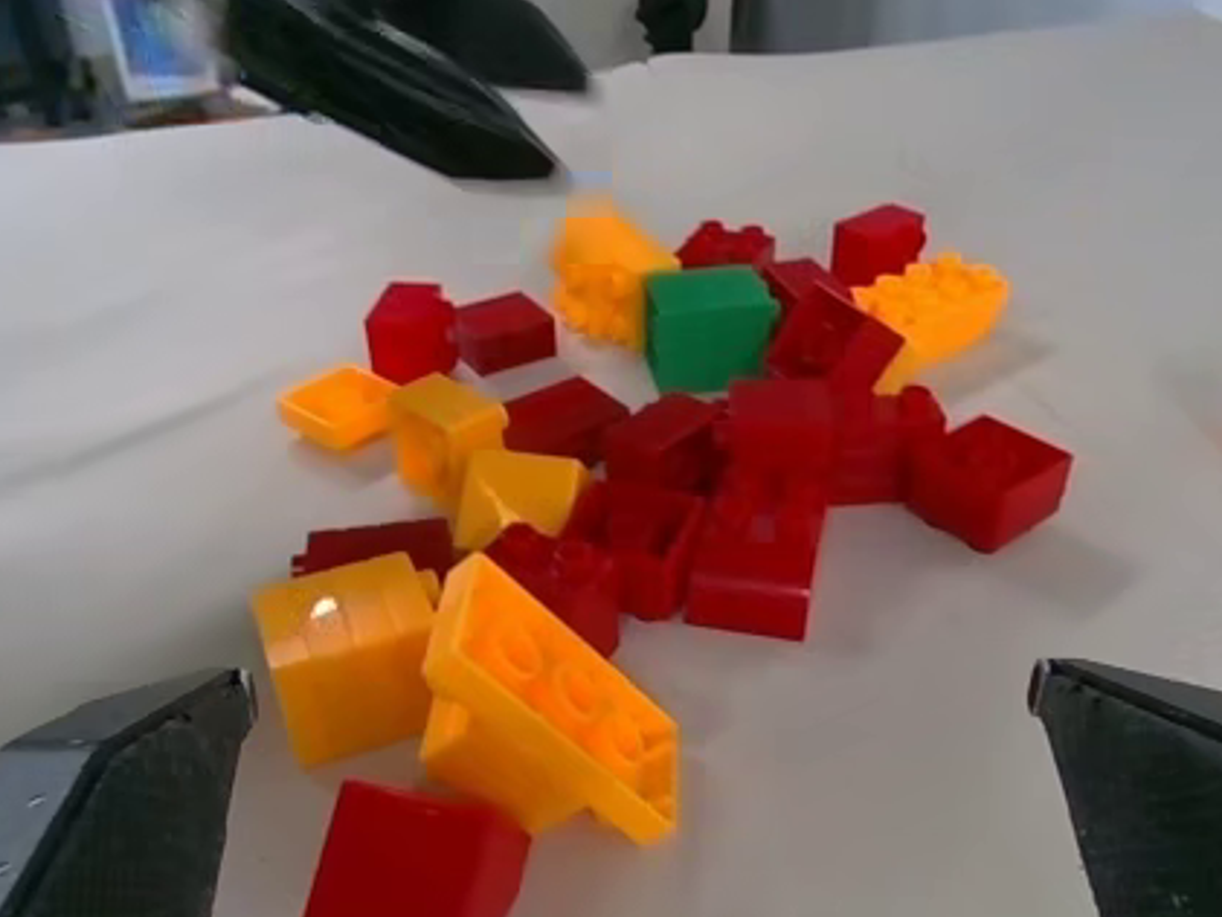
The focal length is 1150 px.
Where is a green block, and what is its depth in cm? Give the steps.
Position in the image: (712, 317)
Opposite edges: (645, 329), (773, 329)
Apparent span = 773 - 645 = 128 px
Real span: about 4.1 cm
Depth = focal length * real span / apparent span = 1150 * 4.1 / 128 = 36.8 cm
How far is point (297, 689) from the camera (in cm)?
24.3
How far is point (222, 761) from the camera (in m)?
0.094
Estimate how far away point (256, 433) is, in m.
0.377
